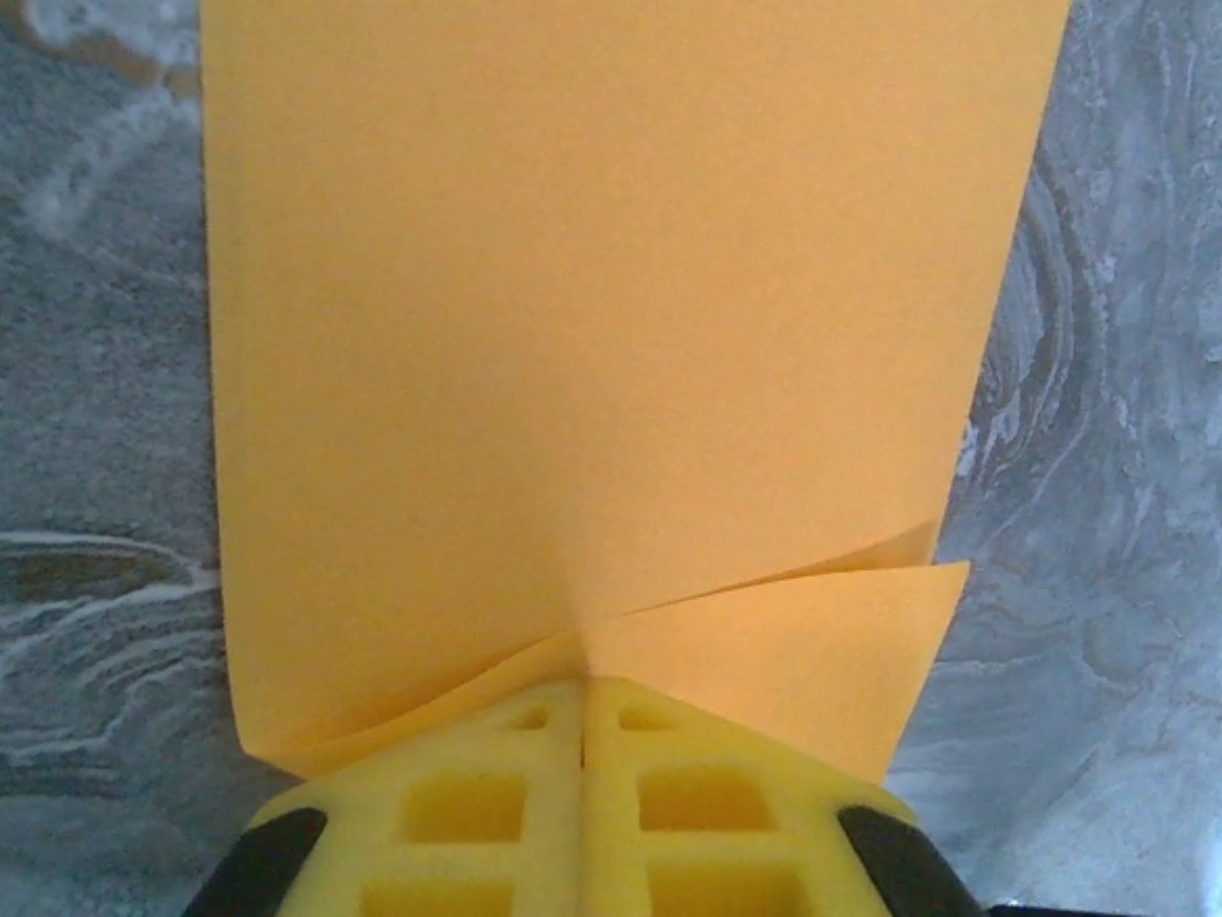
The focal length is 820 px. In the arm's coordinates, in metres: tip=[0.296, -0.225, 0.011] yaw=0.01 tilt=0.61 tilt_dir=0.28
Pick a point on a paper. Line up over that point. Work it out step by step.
Paper: pixel (611, 218)
Where the gripper would land: (570, 721)
Gap right in the picture ≈ 0.005 m
Gap up in the picture ≈ 0.056 m
Picture right, in the arm's axes = (cos(yaw), sin(yaw)) = (cos(0.01), sin(0.01)) = (1.000, 0.010)
Picture up, in the arm's axes = (-sin(yaw), cos(yaw)) = (-0.010, 1.000)
Move = gap right × picture right + gap up × picture up = 0.005 × (1.000, 0.010) + 0.056 × (-0.010, 1.000) = (0.004, 0.056) m
Goal = tip + move = (0.296, -0.225) + (0.004, 0.056) = (0.300, -0.169) m
Distance to move = √(0.004² + 0.056²) = 0.056 m
Already lined up (within 0.02 m)? 0.056 ≥ 0.02, so no
